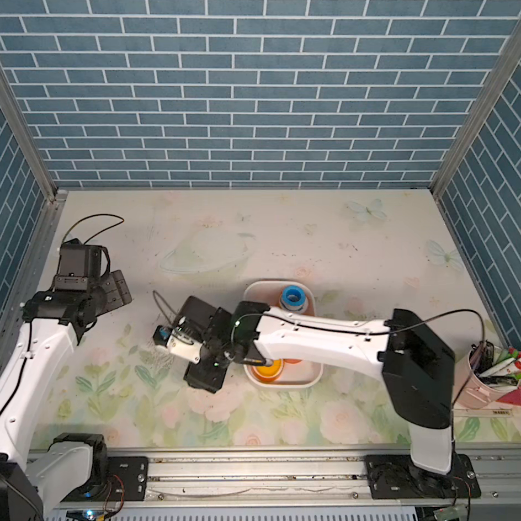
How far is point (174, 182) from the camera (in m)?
1.27
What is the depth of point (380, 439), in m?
0.80
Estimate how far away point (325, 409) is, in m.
0.84
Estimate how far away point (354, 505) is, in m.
0.73
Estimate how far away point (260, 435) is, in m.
0.81
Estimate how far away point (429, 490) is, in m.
0.66
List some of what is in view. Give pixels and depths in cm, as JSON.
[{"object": "aluminium base rail", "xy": [241, 479], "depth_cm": 76.6}]
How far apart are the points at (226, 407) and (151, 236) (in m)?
0.49
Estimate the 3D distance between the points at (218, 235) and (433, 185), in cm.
69.2
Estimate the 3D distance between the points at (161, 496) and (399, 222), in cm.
90.1
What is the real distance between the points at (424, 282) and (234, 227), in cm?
51.9
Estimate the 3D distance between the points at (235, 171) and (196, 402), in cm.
66.1
